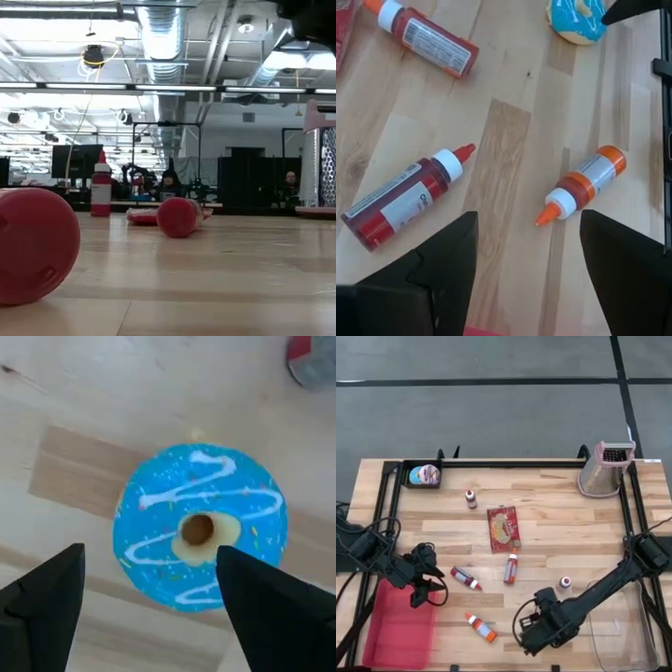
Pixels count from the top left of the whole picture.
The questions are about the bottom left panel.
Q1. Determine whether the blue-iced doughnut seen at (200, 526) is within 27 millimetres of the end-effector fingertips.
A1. No.

